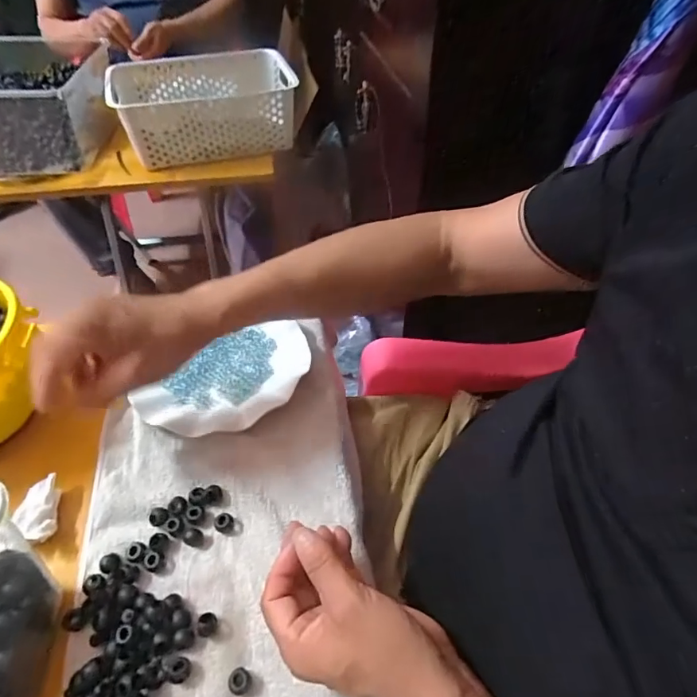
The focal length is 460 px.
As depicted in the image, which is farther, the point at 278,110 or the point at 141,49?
the point at 141,49

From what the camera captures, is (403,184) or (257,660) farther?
(403,184)

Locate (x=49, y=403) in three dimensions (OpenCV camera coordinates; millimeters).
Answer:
(-219, 41, 340)

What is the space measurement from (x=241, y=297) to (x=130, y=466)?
0.191 metres

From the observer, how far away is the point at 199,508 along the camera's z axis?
0.393 metres

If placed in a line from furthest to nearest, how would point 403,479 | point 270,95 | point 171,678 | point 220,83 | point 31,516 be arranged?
point 220,83 → point 270,95 → point 403,479 → point 31,516 → point 171,678

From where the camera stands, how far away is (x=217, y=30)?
1284mm

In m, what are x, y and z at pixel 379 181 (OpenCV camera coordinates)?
(0.064, -0.347, 0.961)

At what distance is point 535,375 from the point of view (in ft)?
1.711

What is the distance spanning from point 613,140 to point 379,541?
0.525 m

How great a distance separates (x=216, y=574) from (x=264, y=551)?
0.134 feet

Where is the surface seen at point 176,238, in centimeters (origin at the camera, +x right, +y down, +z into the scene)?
(-42.5, -27.2, 114.5)

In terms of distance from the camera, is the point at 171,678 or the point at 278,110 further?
the point at 278,110

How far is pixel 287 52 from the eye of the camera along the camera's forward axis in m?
1.393

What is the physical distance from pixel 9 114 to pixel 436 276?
2.938 ft

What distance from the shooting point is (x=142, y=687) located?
0.310m

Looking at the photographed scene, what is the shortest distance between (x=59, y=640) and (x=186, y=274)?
99.5cm

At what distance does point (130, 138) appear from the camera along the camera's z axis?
0.765m

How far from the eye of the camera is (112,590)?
1.147 ft

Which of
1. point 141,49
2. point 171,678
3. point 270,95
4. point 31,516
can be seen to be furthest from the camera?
point 141,49

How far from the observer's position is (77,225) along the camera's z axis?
1024 mm

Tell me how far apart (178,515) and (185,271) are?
0.921 meters

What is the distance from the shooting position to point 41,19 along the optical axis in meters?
1.268
